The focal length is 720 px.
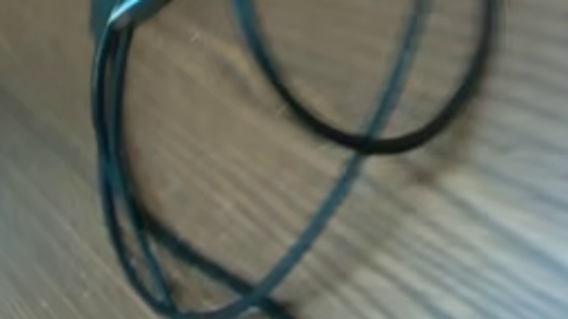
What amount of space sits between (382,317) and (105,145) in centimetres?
13.9

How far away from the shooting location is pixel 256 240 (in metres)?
0.260

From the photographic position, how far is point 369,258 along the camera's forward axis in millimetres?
238

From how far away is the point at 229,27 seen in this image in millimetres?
286

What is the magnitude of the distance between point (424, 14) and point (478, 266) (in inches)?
3.33

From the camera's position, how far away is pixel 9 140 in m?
0.339

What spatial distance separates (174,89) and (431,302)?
13.4cm

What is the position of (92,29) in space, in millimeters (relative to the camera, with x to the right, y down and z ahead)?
(-87, -59, 316)

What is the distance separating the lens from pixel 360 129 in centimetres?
24.9

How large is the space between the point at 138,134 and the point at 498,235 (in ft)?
0.490

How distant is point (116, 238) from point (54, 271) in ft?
0.128

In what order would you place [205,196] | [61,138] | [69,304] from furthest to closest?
[61,138] > [69,304] > [205,196]

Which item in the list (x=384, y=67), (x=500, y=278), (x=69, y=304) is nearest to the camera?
(x=500, y=278)

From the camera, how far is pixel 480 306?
21.8cm

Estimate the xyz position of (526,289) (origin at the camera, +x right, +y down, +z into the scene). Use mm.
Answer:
(67, 36, 213)

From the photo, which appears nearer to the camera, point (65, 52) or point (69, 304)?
point (69, 304)

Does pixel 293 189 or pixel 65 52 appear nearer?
pixel 293 189

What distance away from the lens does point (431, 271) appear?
22.7 centimetres

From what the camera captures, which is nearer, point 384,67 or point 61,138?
point 384,67

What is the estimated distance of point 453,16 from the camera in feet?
0.792

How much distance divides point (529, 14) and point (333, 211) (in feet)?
0.286

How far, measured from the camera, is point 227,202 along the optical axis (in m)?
0.269

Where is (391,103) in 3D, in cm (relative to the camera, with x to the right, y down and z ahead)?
(3.5, -1.9, 24.5)
